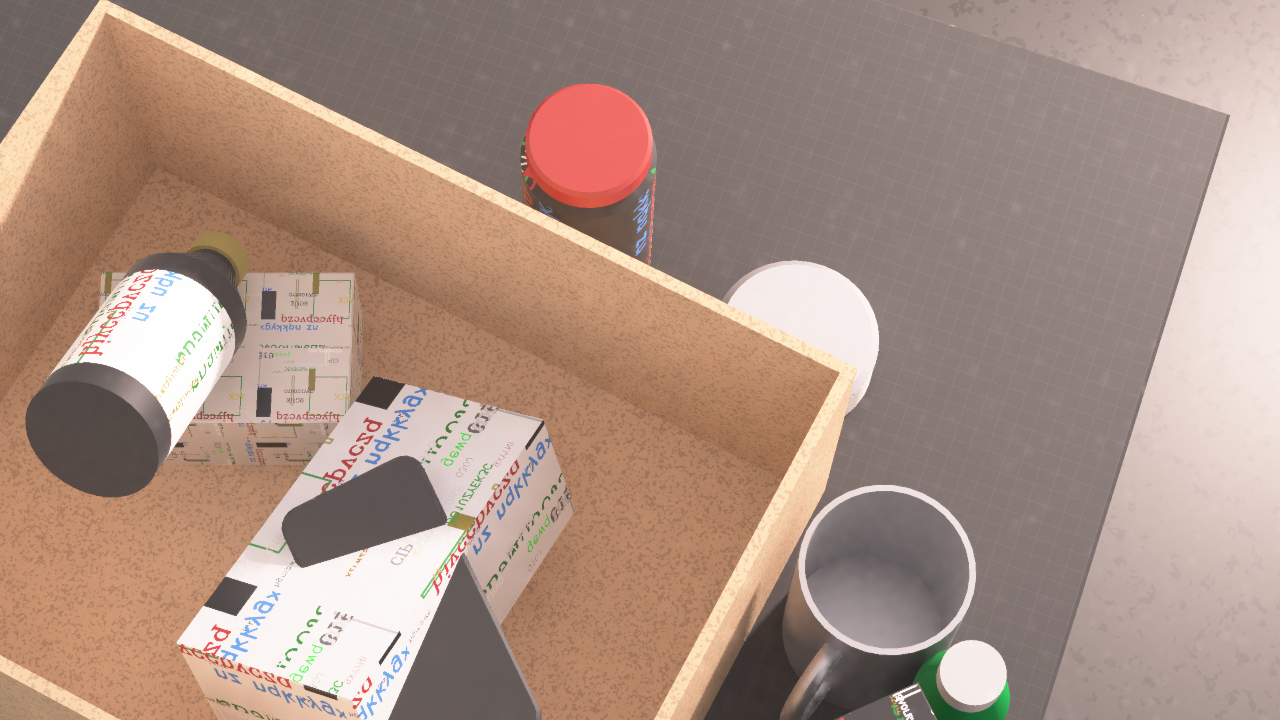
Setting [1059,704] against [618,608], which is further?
[1059,704]

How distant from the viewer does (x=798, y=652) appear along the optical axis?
1288 mm

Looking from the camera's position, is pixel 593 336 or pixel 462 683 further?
pixel 593 336

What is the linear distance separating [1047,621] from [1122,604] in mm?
682

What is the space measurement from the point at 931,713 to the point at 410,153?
1.168 feet

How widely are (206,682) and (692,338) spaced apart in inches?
10.88

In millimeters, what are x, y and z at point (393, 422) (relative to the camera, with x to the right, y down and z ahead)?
(-119, 30, 1273)

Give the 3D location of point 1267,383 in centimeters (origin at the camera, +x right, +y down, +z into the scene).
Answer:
(48.9, 1.8, 205.9)

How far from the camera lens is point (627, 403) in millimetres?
1364

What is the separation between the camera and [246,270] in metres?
1.303

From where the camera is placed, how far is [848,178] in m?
1.418

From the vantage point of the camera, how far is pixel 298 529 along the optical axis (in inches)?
48.29

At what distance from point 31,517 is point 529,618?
0.257m

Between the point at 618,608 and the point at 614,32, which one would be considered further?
the point at 614,32

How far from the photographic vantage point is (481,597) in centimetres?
120.4

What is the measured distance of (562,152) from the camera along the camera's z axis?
1254 mm

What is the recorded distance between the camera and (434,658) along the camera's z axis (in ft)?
3.923
